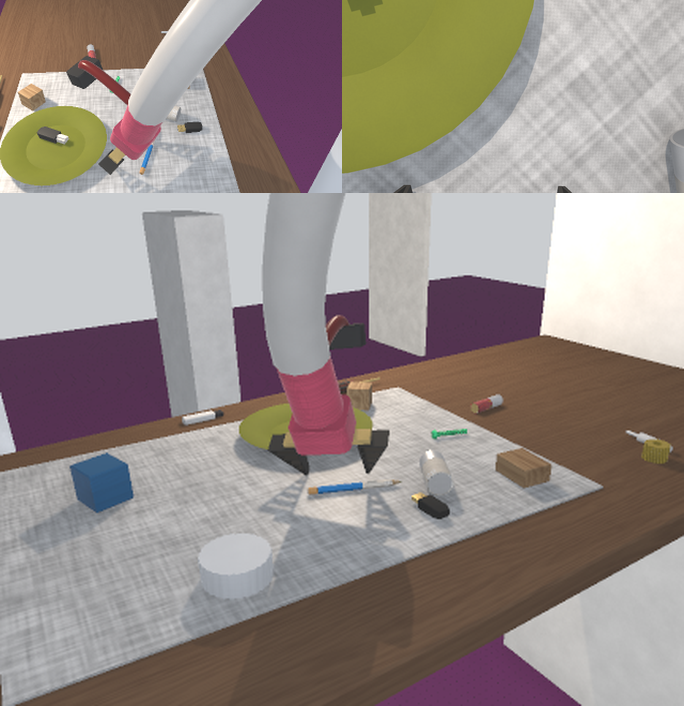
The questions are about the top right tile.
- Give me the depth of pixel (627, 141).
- 131 mm.
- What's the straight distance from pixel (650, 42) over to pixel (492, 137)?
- 82 mm.
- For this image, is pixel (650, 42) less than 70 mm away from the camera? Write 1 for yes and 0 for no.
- 0
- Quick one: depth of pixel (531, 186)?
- 129 mm.
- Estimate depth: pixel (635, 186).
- 136 mm.
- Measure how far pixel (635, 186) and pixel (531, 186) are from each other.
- 52 mm.
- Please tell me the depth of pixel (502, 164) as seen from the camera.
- 125 mm.
